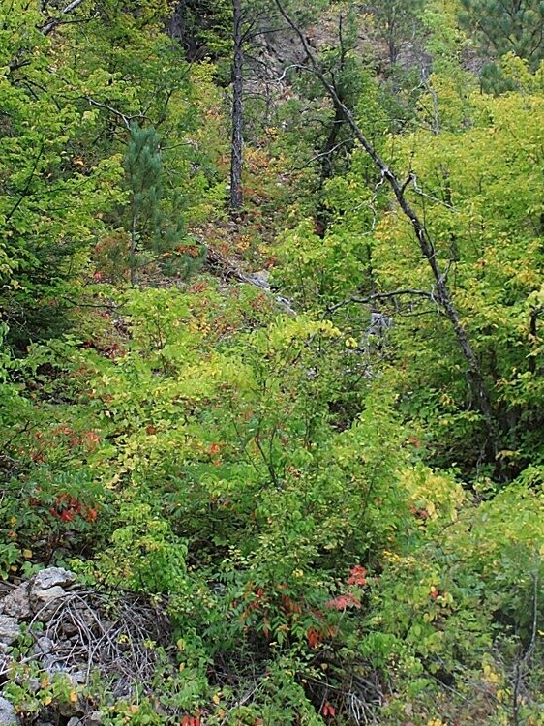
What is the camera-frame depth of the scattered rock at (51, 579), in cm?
488.3
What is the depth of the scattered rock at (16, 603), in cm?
470.7
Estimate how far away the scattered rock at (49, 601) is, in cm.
471.1
